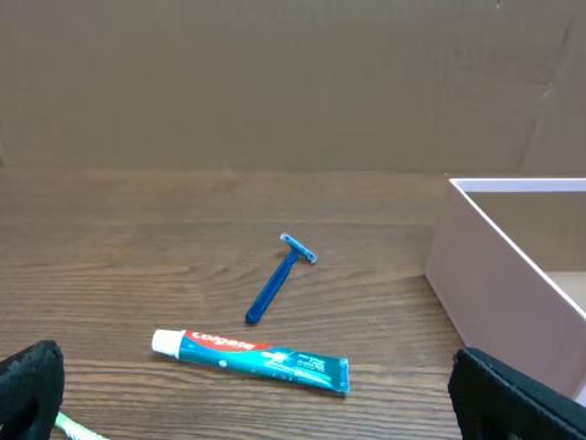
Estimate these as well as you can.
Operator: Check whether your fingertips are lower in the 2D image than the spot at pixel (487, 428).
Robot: no
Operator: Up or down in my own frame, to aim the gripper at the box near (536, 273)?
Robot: down
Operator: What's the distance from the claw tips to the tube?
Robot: around 196 millimeters
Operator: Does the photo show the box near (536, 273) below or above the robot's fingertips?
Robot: above
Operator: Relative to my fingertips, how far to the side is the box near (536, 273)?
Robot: right by 161 millimeters
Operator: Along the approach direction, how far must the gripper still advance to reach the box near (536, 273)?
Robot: around 122 millimeters
